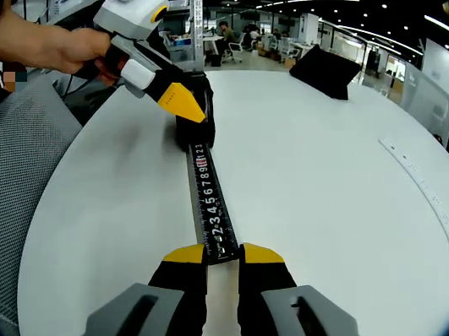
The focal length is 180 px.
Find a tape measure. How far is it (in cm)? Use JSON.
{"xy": [210, 210], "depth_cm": 13.6}
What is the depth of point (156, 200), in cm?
16.3
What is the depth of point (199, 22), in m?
0.840
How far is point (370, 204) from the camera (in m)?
0.146
